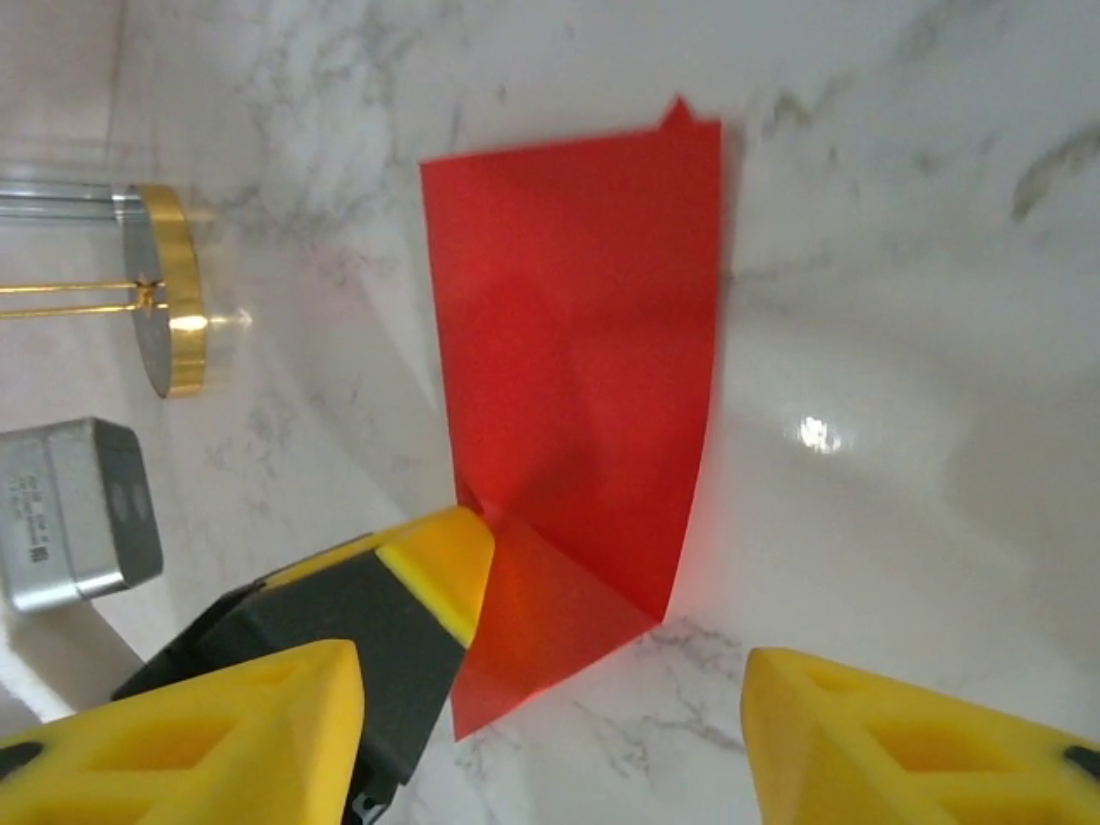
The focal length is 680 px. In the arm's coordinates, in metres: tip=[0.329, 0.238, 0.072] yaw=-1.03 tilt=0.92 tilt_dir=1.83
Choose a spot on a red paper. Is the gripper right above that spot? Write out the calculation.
Red paper: pixel (574, 250)
Going straight down, the gripper lands at: (795, 569)
Gap right in the image ~ -0.059 m
Gap up in the image ~ 0.060 m
Image right, in the arm's axes = (cos(yaw), sin(yaw)) = (cos(-1.03), sin(-1.03)) = (0.515, -0.857)
Image up, in the arm's axes = (-sin(yaw), cos(yaw)) = (0.857, 0.515)
Move = gap right * image right + gap up * image up = -0.059 * (0.515, -0.857) + 0.060 * (0.857, 0.515) = (0.021, 0.081) m
New position = tip + move = (0.329, 0.238) + (0.021, 0.081) = (0.350, 0.319) m
Length of the move = sqrt(0.021**2 + 0.081**2) = 0.084 m
Lined up (within 0.02 m)? 0.084 >= 0.02, so no
